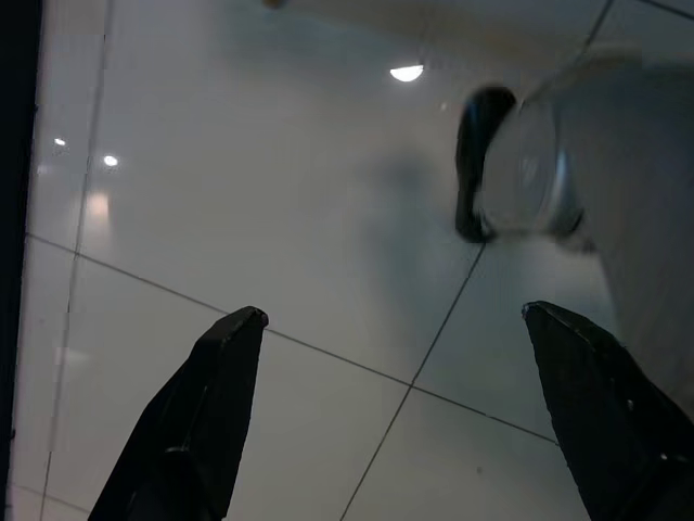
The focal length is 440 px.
Input: Estimate depth: the surface at (x=176, y=286).
1: 66.4cm 2: 112.1cm
Output: 1
Input: Give an estimate of the distance between the surface at (x=185, y=363) and the surface at (x=124, y=111).
1: 61.6cm 2: 130.5cm 3: 29.1cm
Output: 1
Input: Estimate the camera's range to the surface at (x=185, y=363).
1: 8.1cm 2: 19.3cm 3: 29.9cm 4: 12.5cm
Output: 1
Input: is the surface at (x=124, y=111) nearer to camera compared to the surface at (x=30, y=327)
1: No 2: Yes
Output: 2
Input: What's the range from the camera to the surface at (x=149, y=279)?
1: 145.2cm 2: 66.9cm
Output: 2
Input: How far is the surface at (x=30, y=327) away from the surface at (x=176, y=286)?
1: 14.4cm 2: 54.1cm 3: 27.9cm 4: 7.4cm
Output: 3
Input: need distance the surface at (x=586, y=477) to the surface at (x=28, y=433)
1: 59.0cm 2: 165.2cm 3: 98.7cm
Output: 3
Input: Where along the depth axis is the surface at (x=586, y=477), counting from the camera?
1: 8.3cm 2: 18.1cm
Output: 1
